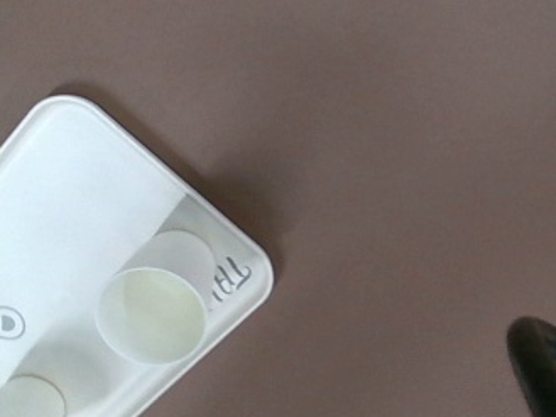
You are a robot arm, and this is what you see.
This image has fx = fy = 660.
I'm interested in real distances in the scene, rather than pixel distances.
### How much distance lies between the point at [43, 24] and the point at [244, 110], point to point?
14.9cm

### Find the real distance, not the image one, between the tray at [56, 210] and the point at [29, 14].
14.5cm

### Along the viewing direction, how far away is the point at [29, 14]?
45.8cm

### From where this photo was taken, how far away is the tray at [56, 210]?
51.1cm

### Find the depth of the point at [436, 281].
50.6cm

